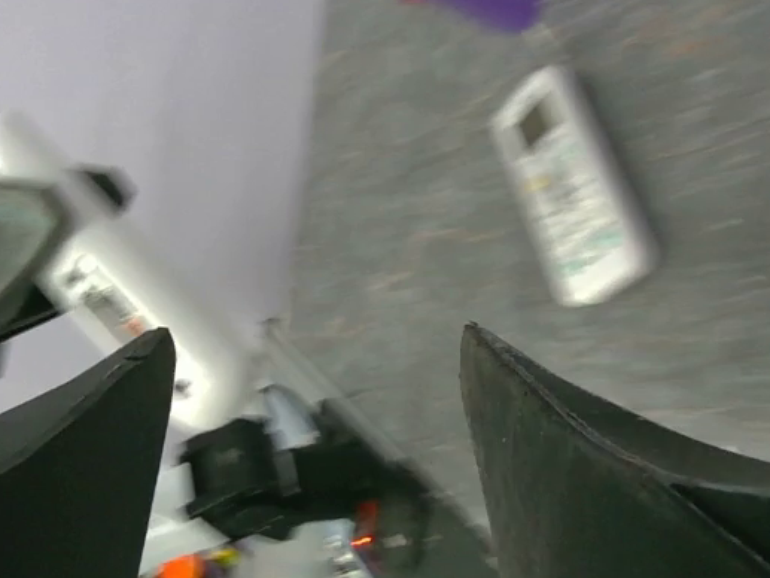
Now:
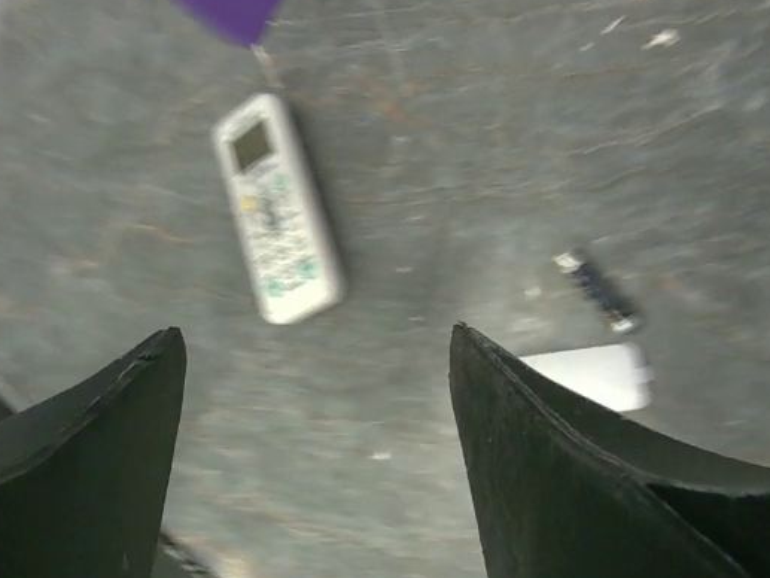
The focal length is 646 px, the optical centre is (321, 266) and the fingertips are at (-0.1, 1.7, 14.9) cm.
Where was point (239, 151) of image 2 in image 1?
[525, 132]
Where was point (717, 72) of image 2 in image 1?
out of view
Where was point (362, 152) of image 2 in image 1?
[663, 101]
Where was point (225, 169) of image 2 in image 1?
[509, 153]
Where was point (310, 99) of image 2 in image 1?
[597, 61]
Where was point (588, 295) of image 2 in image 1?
out of view
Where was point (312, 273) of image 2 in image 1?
[612, 242]
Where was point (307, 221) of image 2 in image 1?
[603, 186]
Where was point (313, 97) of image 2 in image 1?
[600, 58]
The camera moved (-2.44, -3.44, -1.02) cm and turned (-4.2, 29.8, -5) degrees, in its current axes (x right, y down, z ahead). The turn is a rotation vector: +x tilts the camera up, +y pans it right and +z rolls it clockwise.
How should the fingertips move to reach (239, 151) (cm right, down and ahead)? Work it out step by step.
In image 1: (525, 132)
Lens distortion: small
Corrected for the turn = (525, 132) rotated by (4.2, -29.8, 5) degrees = (194, 89)
Shift in y = 89 - 151 = -62 px
Pixels from centre = 89 - 266 = -177 px
Depth = (focal length * move down - pixels from centre * move ahead) / shift = (646 * (-3.44) - (-177) * (-1.02)) / (-62) = (-2222.24 - 180.54) / (-62) = -2402.78 / (-62) = 38.8 cm
Right of the camera = (x - centre x) * depth / focal length = (239 - 321) * 38.8 / 646 = -4.9 cm
Down from the camera = (y - centre y) * depth / focal length = (151 - 266) * 38.8 / 646 = -6.9 cm
Offset = (right, down, depth) - fingertips = (-4.9, -6.9, 38.8) - (-0.1, 1.7, 14.9) = (-4.8, -8.6, 23.9) cm
Between the fingers? no
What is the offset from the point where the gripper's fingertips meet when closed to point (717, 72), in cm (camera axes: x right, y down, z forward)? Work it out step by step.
In image 1: out of view, so can't triangulate
Depth ~ 25.8 cm
Right of the camera ~ 16.0 cm
Down from the camera ~ -7.8 cm
Offset = (right, down, depth) - fingertips = (16.0, -7.8, 25.8) - (-0.1, 1.7, 14.9) = (16.1, -9.5, 10.9) cm
Between the fingers? no
